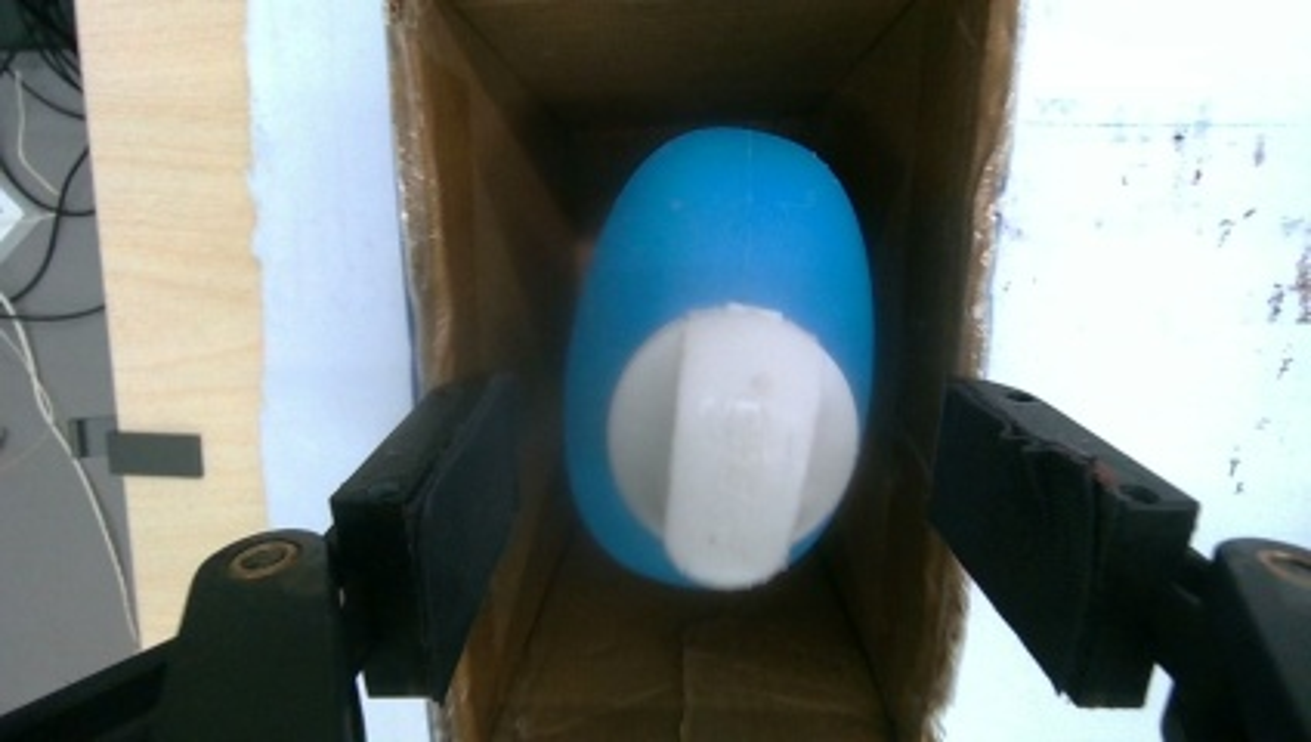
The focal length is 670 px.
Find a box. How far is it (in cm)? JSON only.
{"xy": [542, 85], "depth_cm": 18.1}
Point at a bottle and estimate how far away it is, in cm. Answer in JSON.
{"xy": [721, 344], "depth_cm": 8.3}
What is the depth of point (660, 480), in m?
0.084
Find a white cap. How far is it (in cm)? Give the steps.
Position in the image: (734, 425)
Edge pixels: (637, 516), (830, 362)
Size in the image = √((830 − 637)² + (516 − 362)²) = 247 px
Real size ≈ 3.1 cm
Distance from the camera = focal length × real size / size in the image = 670 × 3.1 / 247 = 8.4 cm
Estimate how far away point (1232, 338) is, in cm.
27.1
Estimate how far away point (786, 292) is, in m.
0.095
